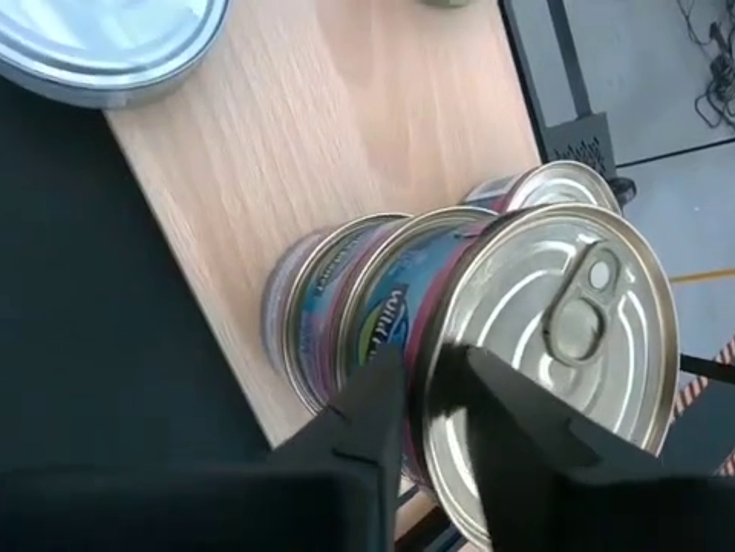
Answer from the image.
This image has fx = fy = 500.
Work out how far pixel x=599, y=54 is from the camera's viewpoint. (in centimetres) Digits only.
153
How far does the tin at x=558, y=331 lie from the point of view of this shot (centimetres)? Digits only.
11
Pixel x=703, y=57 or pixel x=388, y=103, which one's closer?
pixel x=388, y=103
